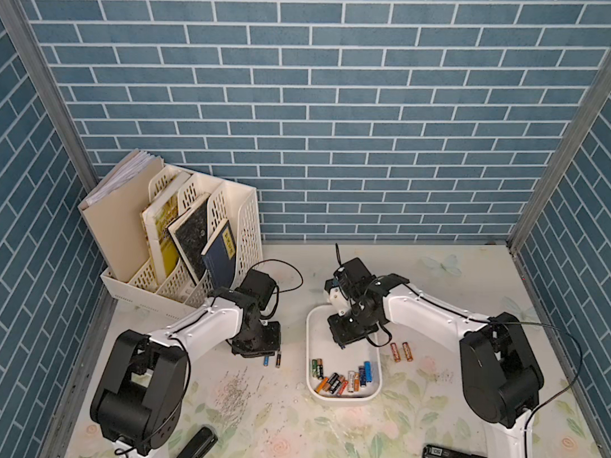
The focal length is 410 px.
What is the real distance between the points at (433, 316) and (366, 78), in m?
0.567
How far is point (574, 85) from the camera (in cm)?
91.5
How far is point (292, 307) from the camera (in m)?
1.051
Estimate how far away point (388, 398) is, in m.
0.932
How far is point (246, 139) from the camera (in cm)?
101.5
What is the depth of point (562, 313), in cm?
106.9
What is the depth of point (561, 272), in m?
1.067
